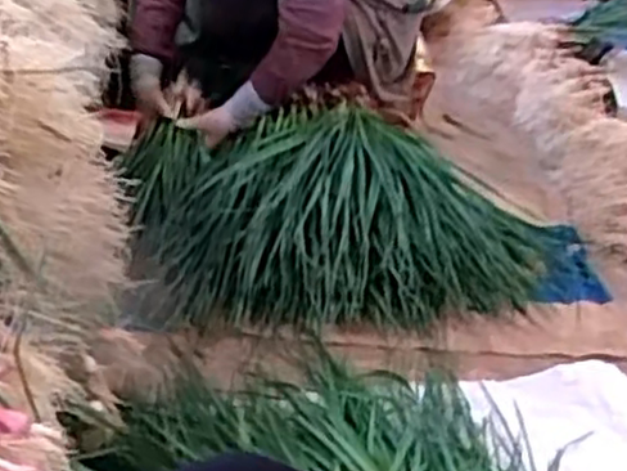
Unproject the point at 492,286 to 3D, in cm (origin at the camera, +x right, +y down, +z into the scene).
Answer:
(27.7, 7.8, 142.5)

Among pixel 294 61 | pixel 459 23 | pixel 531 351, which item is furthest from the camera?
pixel 459 23

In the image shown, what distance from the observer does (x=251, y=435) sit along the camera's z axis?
1070 millimetres

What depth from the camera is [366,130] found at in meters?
1.618

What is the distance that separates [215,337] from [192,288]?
3.13 inches

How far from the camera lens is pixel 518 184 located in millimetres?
1766

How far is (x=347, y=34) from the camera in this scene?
166.6cm

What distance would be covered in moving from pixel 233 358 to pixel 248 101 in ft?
1.833

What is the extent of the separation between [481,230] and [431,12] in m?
0.921

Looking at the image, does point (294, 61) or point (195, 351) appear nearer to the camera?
point (195, 351)

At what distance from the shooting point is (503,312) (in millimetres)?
1429

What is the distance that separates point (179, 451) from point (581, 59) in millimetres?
1319

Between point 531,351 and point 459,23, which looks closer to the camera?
point 531,351

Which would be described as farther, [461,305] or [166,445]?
[461,305]

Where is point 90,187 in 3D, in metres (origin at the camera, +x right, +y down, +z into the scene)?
(-0.208, -0.045, 0.865)

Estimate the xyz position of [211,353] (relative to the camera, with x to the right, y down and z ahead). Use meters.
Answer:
(-0.143, 0.164, 1.295)

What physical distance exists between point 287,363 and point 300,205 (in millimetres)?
252

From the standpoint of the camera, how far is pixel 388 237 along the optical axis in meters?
1.409

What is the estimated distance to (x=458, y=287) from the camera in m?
1.398

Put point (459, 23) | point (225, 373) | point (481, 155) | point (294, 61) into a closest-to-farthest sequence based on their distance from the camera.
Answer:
point (225, 373) → point (294, 61) → point (481, 155) → point (459, 23)

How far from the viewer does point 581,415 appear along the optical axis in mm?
1262

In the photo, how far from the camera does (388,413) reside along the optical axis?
114.4cm

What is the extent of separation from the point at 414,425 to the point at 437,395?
0.111 meters
